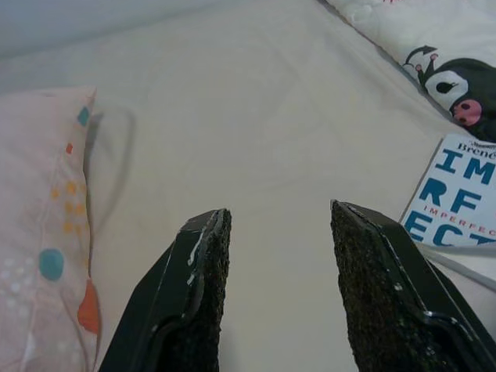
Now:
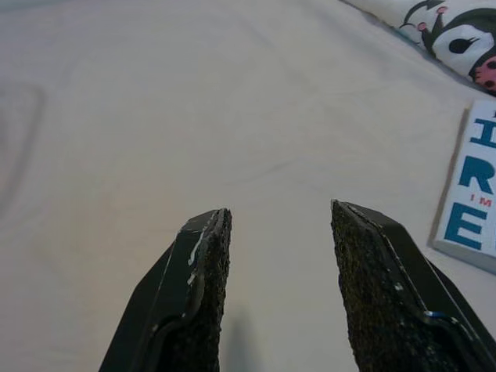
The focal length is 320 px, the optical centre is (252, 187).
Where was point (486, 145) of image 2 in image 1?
[445, 170]
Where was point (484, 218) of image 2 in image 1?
[430, 221]
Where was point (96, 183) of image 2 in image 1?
[175, 185]
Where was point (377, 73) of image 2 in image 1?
[378, 105]
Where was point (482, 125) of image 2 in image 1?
[447, 154]
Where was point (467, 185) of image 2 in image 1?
[424, 199]
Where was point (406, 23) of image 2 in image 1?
[407, 62]
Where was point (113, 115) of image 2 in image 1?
[182, 135]
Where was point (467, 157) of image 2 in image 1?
[429, 179]
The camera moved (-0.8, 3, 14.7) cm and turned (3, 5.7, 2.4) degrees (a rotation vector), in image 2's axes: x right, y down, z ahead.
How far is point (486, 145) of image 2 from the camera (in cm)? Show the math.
Same point in image 1: (445, 170)
Lens distortion: small
With the camera's turn undone = (445, 170) rotated by (-3, -5.7, -2.4) degrees = (403, 180)
Parallax in x = 403 - 486 = -83 px
Pixels from centre = 403 - 252 = 151 px
Depth = (focal length × move right - pixels from centre × move ahead) / parallax = (320 × (-0.8) - 151 × 14.7) / (-83) = (-256 - 2219.7) / (-83) = -2475.7 / (-83) = 29.8 cm
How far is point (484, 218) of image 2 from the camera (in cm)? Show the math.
Same point in image 1: (430, 221)
Lens distortion: small
With the camera's turn undone = (430, 221) rotated by (-3, -5.7, -2.4) degrees = (393, 229)
Parallax in x = 393 - 484 = -91 px
Pixels from centre = 393 - 252 = 141 px
Depth = (focal length × move right - pixels from centre × move ahead) / parallax = (320 × (-0.8) - 141 × 14.7) / (-91) = (-256 - 2072.7) / (-91) = -2328.7 / (-91) = 25.6 cm
